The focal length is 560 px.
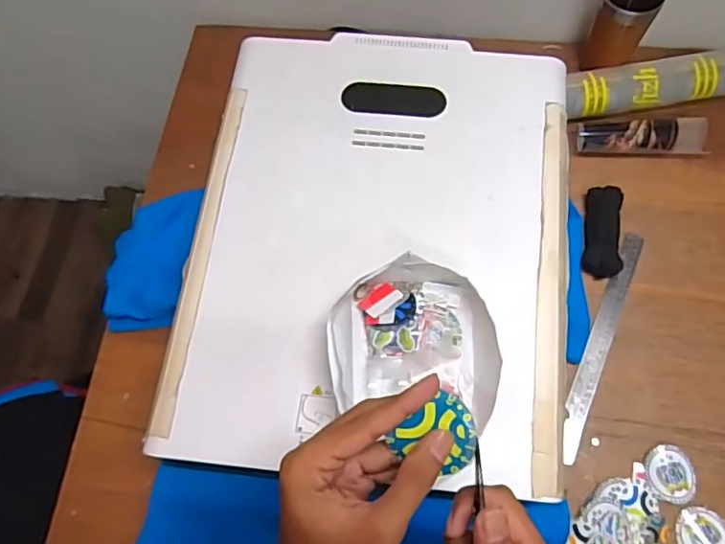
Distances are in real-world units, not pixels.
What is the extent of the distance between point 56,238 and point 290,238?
1.448 meters

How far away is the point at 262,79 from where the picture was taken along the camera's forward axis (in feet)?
2.253

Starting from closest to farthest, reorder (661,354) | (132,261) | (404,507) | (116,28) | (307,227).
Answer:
(404,507) → (307,227) → (661,354) → (132,261) → (116,28)

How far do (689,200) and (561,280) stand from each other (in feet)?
1.105

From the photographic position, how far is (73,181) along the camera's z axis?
5.796 feet

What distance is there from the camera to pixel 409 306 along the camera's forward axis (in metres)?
0.551

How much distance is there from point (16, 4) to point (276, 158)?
1480mm

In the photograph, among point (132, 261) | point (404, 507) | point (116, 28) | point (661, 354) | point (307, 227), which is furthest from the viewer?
point (116, 28)

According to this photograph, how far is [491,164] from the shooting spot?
620mm

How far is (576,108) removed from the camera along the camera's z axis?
2.610ft

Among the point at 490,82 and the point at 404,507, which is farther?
the point at 490,82

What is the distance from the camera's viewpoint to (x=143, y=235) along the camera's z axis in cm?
79.5

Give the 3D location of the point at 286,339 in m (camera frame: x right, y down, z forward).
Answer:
(-0.077, 0.069, 0.577)

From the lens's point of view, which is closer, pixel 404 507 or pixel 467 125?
pixel 404 507

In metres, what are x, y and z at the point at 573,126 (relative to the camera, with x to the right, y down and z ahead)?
(0.309, -0.212, 0.802)

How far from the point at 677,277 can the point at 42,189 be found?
1.811 metres

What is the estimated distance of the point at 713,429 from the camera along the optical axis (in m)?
0.663

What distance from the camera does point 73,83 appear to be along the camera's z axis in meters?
1.746

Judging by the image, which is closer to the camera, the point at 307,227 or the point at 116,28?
the point at 307,227

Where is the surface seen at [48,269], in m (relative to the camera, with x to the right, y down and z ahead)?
(-0.937, -0.007, 1.714)

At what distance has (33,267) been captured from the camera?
1.800m

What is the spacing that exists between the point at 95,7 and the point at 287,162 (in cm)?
145.0

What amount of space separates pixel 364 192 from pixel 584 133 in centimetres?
37.0
